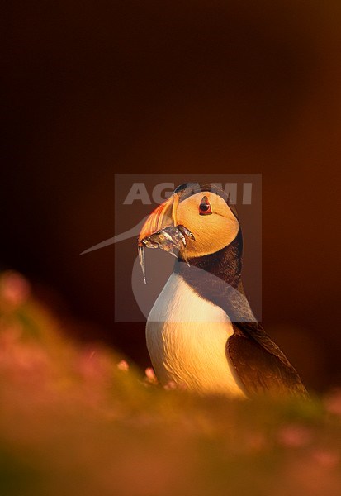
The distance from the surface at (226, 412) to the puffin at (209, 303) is 35.2 centimeters.
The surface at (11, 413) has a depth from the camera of 35.8 centimeters.
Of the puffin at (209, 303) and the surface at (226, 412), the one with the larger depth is the puffin at (209, 303).
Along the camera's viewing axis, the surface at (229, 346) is 72.4 centimeters out.
